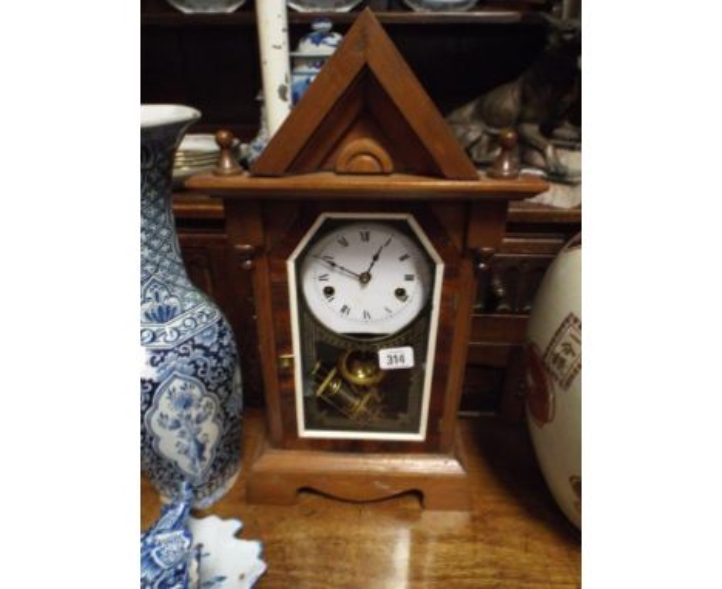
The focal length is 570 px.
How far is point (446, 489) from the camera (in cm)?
68.9
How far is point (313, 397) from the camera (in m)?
0.686
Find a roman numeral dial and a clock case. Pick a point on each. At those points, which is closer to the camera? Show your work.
Roman numeral dial: at (366, 276), depth ≈ 62.1 cm
Clock case: at (363, 176), depth ≈ 54.6 cm
Compare the depths: 54.6 < 62.1
Answer: clock case
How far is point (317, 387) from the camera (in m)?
0.682
